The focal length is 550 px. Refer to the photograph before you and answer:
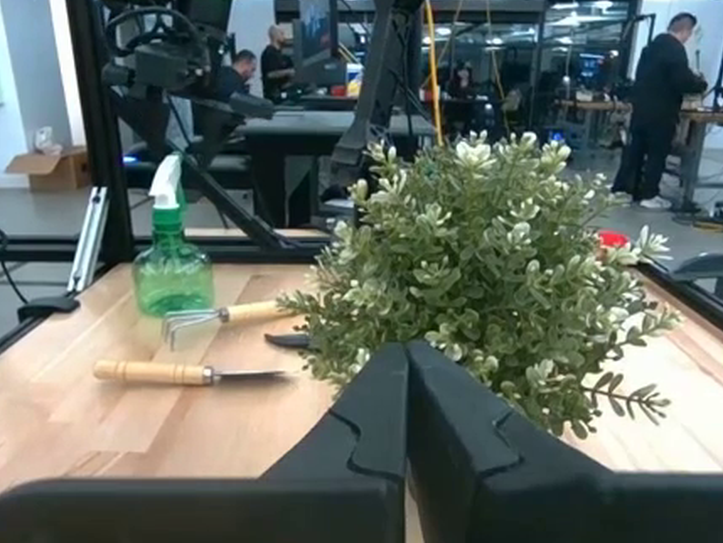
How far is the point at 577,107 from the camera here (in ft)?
16.608

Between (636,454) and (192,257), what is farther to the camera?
(192,257)

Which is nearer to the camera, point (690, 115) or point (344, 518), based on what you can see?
point (344, 518)

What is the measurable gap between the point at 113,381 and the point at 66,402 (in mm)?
41

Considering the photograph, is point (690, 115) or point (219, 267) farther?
point (690, 115)

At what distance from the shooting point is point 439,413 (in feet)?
0.253

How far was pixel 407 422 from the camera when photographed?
0.073 m

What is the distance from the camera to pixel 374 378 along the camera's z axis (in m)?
0.085

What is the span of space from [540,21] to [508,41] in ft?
1.061

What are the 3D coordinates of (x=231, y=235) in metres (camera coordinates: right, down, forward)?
(-0.196, -0.054, 0.822)

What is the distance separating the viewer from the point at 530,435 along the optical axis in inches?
2.67

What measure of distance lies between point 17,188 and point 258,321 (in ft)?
19.215

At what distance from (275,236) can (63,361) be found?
1.106 ft

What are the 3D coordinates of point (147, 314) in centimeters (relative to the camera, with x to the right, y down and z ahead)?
(-22.8, 4.6, 57.7)

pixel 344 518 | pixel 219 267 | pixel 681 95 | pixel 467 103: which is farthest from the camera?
pixel 467 103

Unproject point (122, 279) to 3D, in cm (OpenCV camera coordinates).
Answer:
(-31.4, 1.0, 70.9)

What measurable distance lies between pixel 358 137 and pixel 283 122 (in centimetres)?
61.6

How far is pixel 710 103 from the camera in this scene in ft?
14.504

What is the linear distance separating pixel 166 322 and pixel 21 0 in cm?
615.2

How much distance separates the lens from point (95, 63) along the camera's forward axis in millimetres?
679

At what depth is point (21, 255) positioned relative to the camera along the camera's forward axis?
2.549ft

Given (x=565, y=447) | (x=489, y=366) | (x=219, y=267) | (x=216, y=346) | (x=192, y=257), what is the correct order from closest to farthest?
(x=565, y=447) → (x=489, y=366) → (x=216, y=346) → (x=192, y=257) → (x=219, y=267)

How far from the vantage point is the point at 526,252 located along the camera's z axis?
23.1 centimetres
